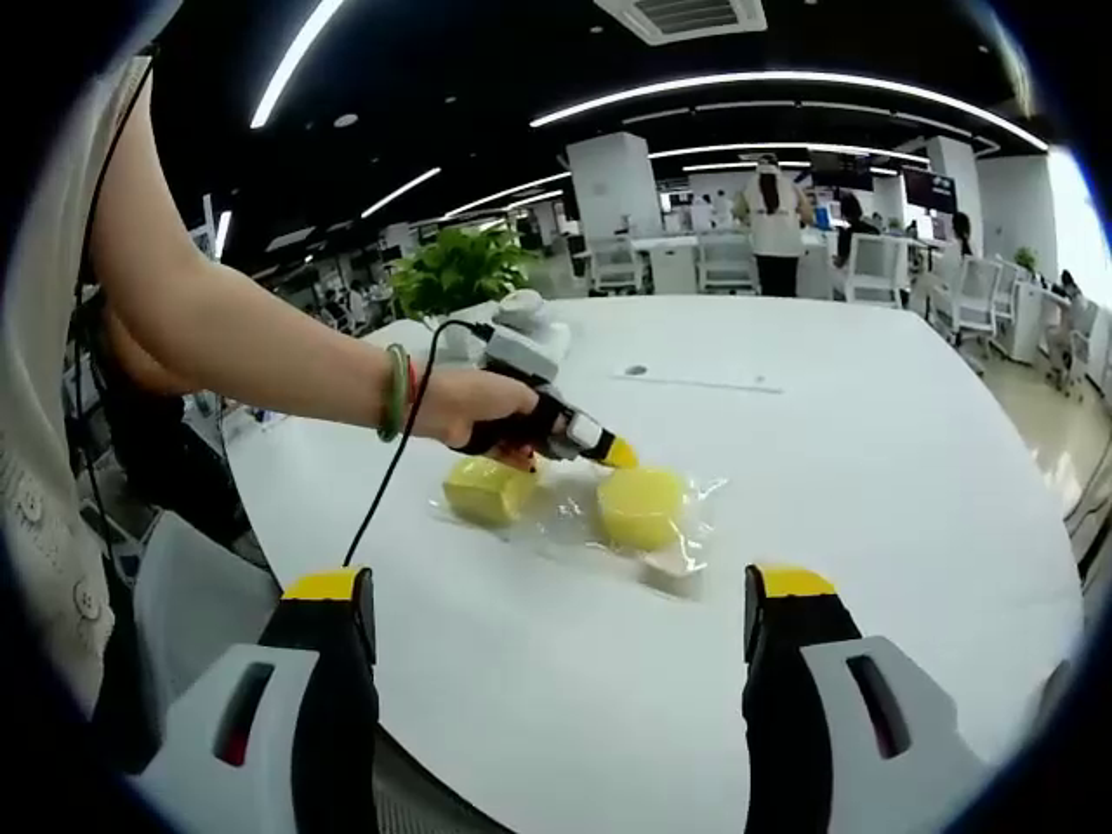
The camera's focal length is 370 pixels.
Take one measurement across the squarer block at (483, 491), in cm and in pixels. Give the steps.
Actual size ≈ 9.0 cm
Edges: (445, 481), (526, 503)
Size in the image = √((526 − 445)² + (503 − 481)²) = 84 px
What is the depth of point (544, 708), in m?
0.185
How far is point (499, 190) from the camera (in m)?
4.843
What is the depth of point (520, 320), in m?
0.306
